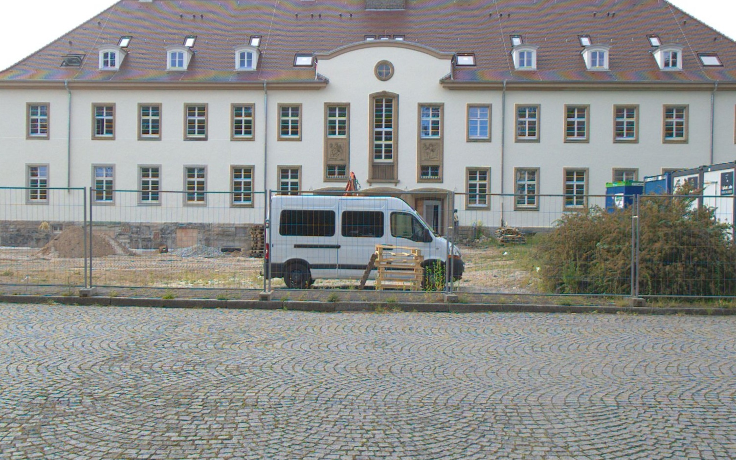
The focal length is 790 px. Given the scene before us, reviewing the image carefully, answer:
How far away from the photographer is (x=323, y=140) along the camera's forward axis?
49204 mm

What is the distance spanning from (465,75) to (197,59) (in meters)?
17.4

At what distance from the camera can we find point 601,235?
57.6 feet

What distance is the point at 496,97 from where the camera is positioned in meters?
48.9

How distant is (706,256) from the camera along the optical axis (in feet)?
52.1

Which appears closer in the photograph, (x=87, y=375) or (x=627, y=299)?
(x=87, y=375)

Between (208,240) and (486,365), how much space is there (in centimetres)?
4236

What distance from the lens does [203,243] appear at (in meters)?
49.4

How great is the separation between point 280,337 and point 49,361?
9.75 feet

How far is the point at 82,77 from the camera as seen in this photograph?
49.5 meters

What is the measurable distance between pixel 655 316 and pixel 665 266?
241 cm

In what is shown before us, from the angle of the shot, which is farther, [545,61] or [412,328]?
[545,61]

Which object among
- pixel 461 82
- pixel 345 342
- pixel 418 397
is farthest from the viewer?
pixel 461 82

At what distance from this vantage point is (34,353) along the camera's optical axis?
8731mm

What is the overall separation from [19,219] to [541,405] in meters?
49.2

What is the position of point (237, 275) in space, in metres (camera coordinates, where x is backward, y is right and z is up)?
(-26.89, -4.48, -1.48)

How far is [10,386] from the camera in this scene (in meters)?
7.02

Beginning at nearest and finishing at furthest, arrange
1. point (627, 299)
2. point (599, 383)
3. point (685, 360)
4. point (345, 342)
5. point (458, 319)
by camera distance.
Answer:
point (599, 383) < point (685, 360) < point (345, 342) < point (458, 319) < point (627, 299)

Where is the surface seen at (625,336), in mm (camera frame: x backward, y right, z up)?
(-10676, 3430, -1348)

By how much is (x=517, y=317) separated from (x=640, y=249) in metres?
4.46

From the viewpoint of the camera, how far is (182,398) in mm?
6902

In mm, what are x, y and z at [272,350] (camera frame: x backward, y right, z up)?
(-9104, -1109, -1325)

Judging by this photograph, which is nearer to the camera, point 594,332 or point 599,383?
point 599,383
